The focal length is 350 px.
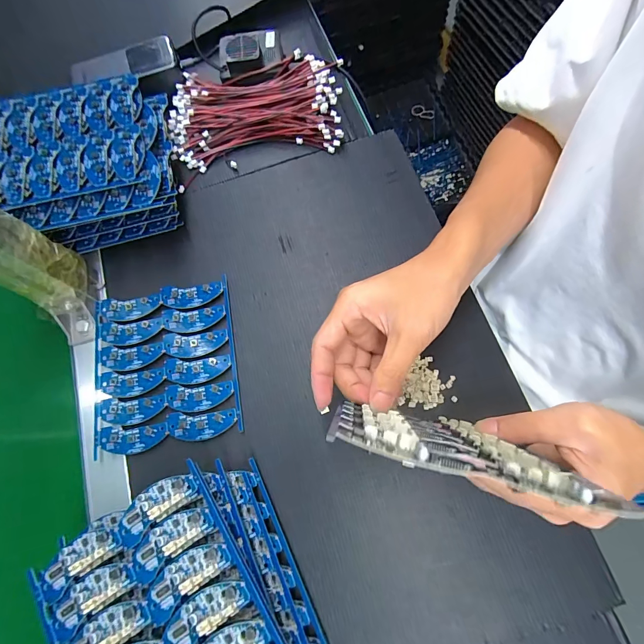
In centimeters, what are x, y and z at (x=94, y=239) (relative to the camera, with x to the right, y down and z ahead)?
(-23.9, -8.7, 37.1)

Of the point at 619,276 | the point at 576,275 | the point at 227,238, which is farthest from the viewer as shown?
the point at 227,238

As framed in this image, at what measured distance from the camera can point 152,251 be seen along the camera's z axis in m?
0.40

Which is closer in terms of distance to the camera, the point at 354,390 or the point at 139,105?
the point at 354,390

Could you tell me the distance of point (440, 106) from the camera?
118.4 centimetres

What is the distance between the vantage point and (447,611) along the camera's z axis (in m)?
0.27

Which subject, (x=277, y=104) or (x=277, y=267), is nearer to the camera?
(x=277, y=267)

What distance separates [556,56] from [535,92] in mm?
25

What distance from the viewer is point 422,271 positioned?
9.60 inches

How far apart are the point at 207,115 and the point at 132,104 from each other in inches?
3.38

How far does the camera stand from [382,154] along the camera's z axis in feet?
1.36

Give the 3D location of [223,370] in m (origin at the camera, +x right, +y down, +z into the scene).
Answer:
(-0.094, 0.047, 0.341)

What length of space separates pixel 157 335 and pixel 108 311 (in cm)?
6.1

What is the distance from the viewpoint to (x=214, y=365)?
34.3 centimetres

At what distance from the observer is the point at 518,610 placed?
0.27 meters

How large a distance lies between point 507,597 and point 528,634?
2.6 cm

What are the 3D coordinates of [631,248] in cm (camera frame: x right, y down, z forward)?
(24.0, -5.7, 27.4)

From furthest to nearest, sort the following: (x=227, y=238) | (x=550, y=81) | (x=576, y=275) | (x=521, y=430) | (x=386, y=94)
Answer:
(x=386, y=94) > (x=227, y=238) > (x=576, y=275) > (x=550, y=81) > (x=521, y=430)

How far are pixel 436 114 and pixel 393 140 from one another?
3.126 feet

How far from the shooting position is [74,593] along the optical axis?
246mm

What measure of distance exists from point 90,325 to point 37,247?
0.09m

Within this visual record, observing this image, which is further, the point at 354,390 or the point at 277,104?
the point at 277,104

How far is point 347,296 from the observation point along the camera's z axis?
24.5cm
